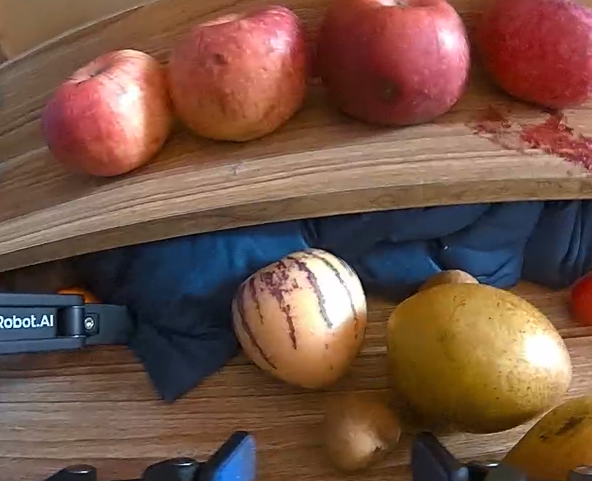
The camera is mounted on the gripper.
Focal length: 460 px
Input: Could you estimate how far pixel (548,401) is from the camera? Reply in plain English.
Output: That's 4.9 inches.
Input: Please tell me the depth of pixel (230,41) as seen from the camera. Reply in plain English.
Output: 6.9 inches or so.
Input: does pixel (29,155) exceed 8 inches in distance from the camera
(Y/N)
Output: Y
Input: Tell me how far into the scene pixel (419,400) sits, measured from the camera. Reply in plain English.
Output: Approximately 5.6 inches.
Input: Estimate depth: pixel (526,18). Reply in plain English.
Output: Approximately 6.5 inches.
